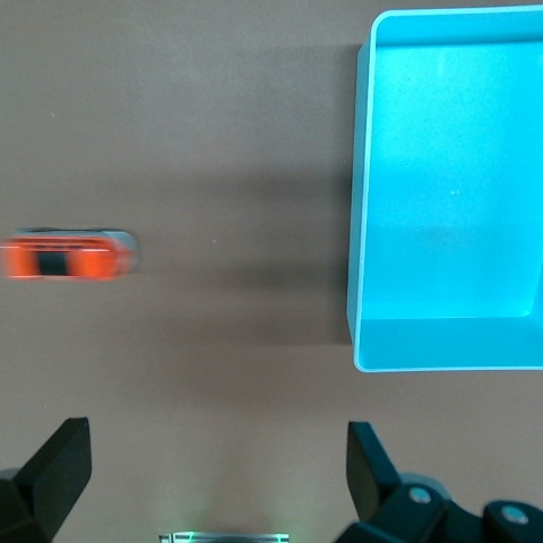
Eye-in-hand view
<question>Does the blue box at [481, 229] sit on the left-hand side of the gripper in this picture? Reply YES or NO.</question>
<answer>NO</answer>
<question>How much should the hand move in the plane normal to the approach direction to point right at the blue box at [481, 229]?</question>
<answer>right: 27.0 cm; up: 7.1 cm</answer>
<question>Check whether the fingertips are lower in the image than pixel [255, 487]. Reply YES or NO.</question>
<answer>NO</answer>
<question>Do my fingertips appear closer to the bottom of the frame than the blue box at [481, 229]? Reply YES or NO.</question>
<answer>YES</answer>
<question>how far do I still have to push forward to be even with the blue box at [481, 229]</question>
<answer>roughly 33.0 cm</answer>
